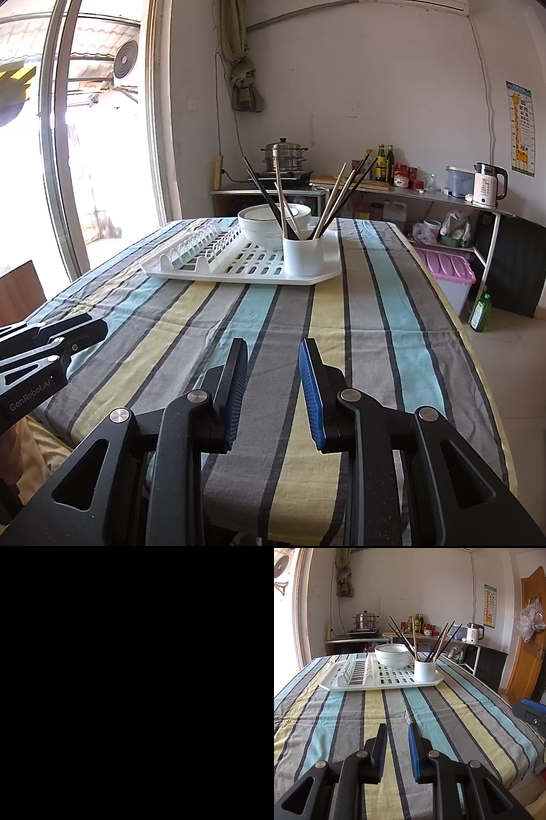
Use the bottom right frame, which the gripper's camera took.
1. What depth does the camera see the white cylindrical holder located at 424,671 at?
40.7 centimeters
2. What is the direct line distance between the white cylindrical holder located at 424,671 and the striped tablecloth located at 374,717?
20.8 centimeters
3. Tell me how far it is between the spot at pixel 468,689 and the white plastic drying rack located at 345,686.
38.5 centimeters
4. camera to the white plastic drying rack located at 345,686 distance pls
35.6 centimeters
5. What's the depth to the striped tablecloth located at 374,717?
27.1 centimeters
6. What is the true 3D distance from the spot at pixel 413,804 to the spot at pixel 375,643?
146.8 centimeters
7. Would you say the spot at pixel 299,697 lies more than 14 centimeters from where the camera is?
yep
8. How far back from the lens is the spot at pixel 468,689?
43.0 centimeters
